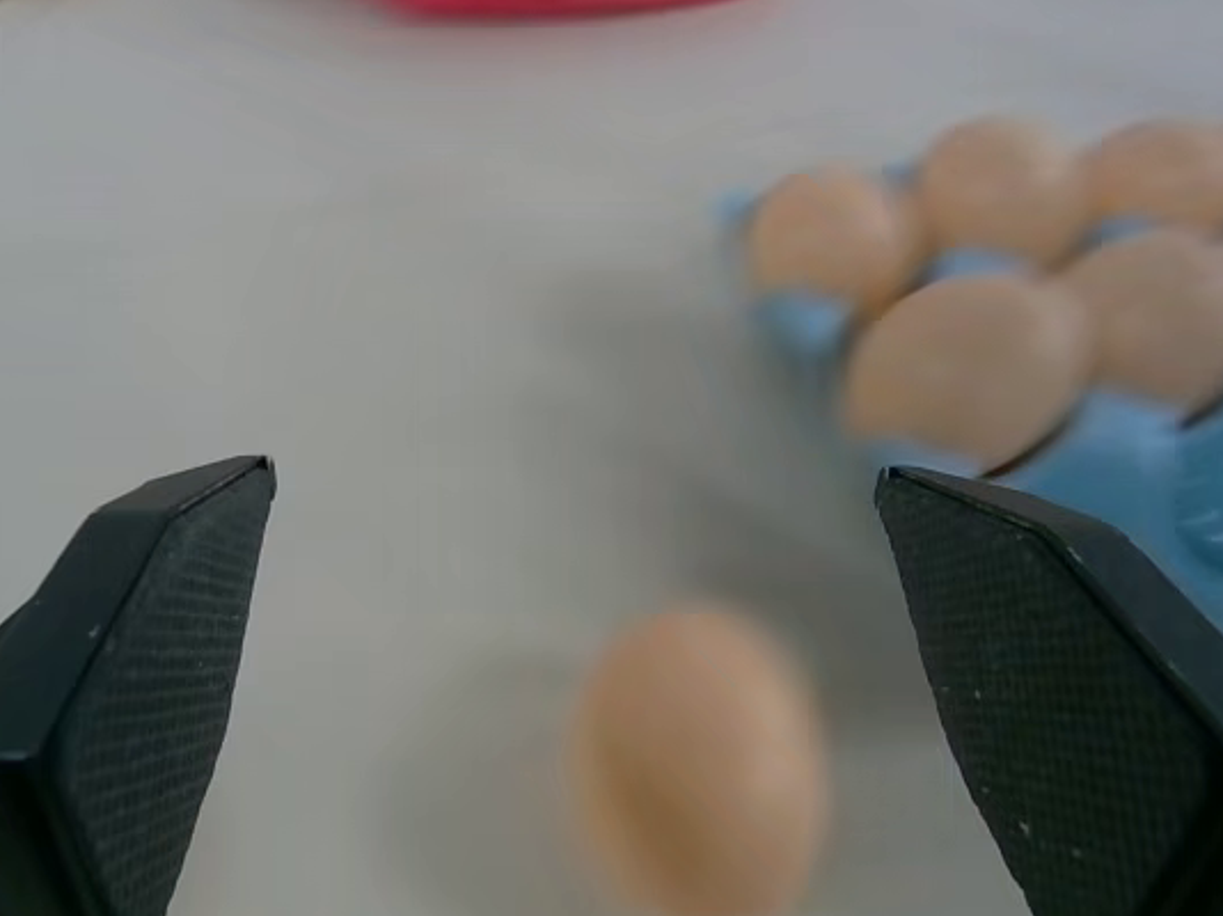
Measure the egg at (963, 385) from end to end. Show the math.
True size ≈ 3.6 cm
Endpoints: (946, 451), (992, 276)
Size in the image = √((992 − 946)² + (451 − 276)²) = 181 px
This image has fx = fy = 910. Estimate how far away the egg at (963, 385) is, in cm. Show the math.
Depth = focal length × true size ÷ size in the image = 910 × 3.6 ÷ 181 = 18.1 cm
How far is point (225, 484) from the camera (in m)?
0.09
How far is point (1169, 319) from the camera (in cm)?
17.3
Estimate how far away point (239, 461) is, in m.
0.10
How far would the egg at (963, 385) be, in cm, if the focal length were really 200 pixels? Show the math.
Depth = focal length × true size ÷ size in the image = 200 × 3.6 ÷ 181 = 4.0 cm
